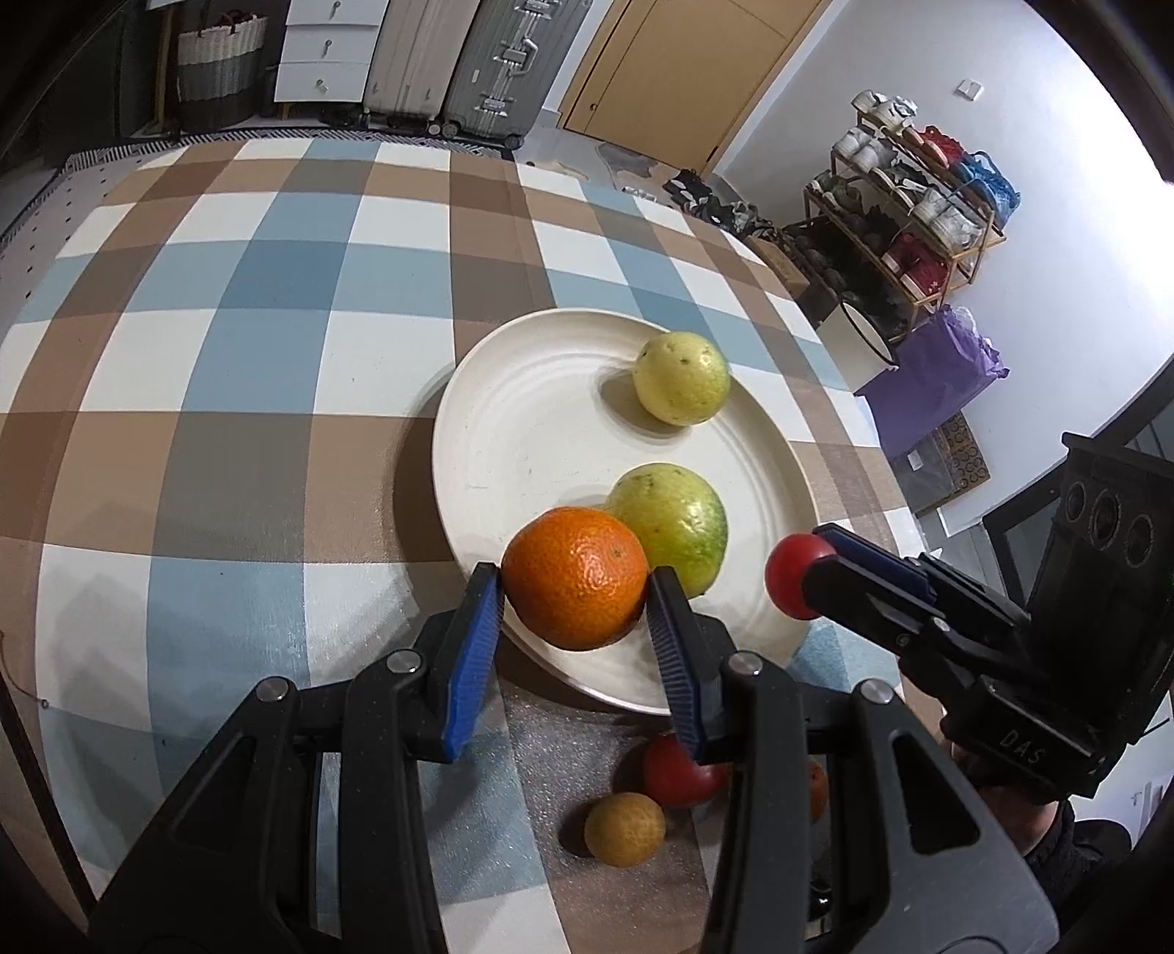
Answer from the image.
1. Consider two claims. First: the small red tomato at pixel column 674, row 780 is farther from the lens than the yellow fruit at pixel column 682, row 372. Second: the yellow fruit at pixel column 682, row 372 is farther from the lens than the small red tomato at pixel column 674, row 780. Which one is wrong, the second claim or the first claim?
the first claim
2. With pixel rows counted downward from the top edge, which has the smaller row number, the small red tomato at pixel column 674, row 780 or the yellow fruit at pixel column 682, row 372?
the yellow fruit
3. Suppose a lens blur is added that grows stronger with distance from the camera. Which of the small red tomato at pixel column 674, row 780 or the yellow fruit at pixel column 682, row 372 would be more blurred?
the yellow fruit
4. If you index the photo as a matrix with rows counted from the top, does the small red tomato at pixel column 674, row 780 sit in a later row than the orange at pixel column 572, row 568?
yes
